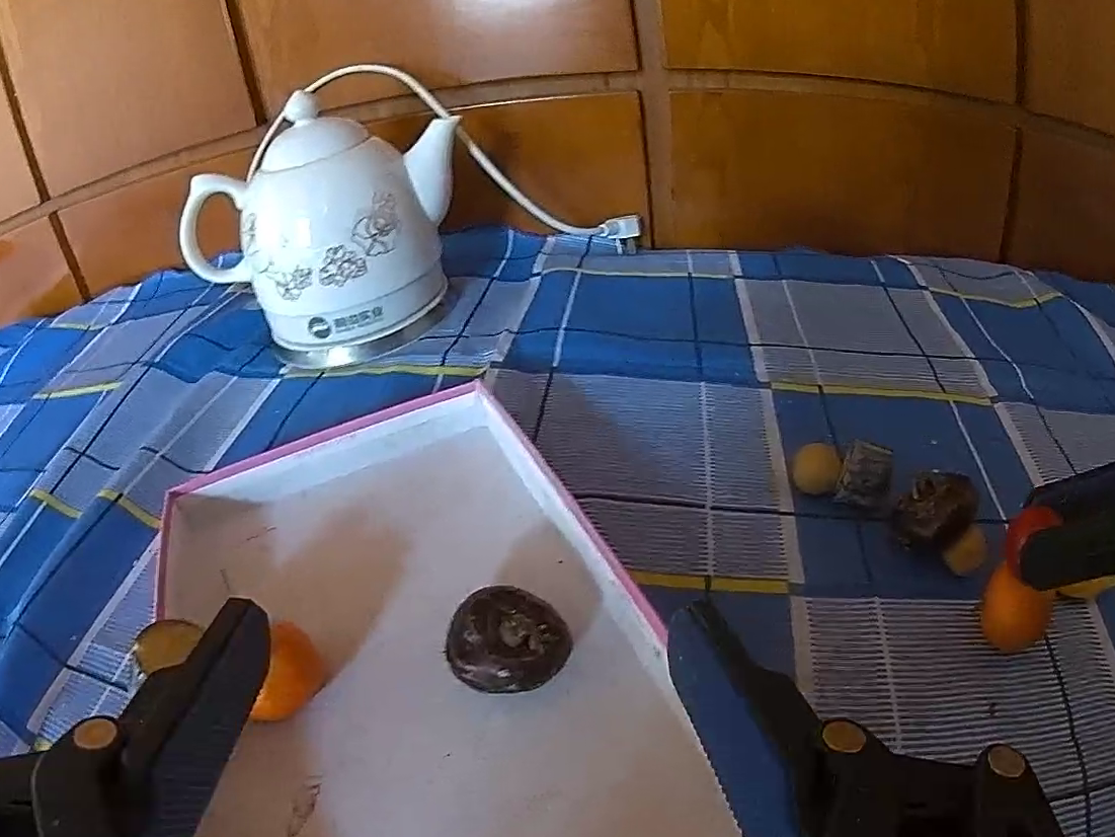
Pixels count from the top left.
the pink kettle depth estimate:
No pink kettle in this image.
